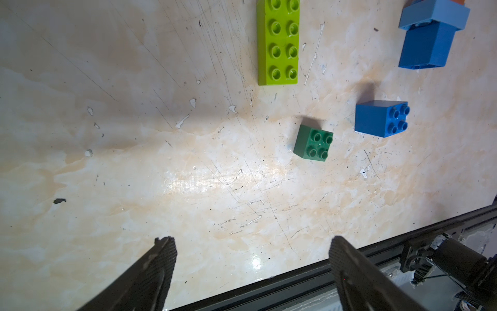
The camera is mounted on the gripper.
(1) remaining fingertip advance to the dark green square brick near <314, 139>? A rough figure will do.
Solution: 0.11 m along the approach axis.
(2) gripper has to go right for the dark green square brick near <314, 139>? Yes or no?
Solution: yes
